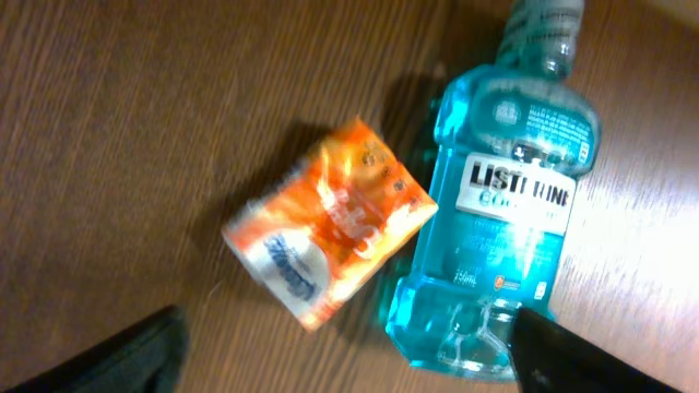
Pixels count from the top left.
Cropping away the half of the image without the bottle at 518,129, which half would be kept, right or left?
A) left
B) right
B

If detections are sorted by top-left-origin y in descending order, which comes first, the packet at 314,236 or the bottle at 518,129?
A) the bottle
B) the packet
B

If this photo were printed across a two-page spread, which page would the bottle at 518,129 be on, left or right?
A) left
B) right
B

